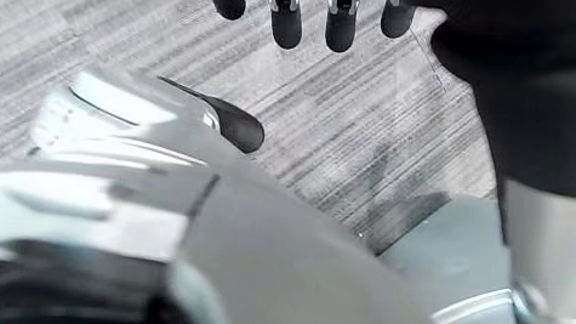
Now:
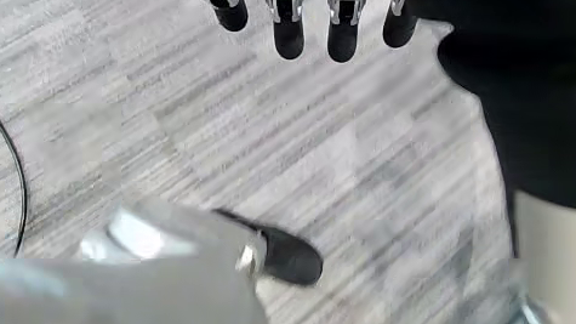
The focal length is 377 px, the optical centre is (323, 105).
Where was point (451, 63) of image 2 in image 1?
on the gripper
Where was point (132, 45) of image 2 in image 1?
out of view
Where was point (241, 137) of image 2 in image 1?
[159, 45]
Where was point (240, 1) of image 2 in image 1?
on the gripper
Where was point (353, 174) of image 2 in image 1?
[276, 89]
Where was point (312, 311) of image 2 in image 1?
hidden
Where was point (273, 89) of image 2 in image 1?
out of view
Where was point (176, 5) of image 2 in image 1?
out of view
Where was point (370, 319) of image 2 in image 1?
hidden
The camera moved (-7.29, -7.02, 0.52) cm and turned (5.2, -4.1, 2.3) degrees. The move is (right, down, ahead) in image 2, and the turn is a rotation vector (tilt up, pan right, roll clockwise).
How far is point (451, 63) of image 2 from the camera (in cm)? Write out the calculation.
Match in image 1: it moves with the camera, so can't triangulate
Estimated depth ~ 6.7 cm
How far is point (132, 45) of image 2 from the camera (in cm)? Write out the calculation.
Match in image 1: out of view, so can't triangulate
Estimated depth ~ 51.4 cm
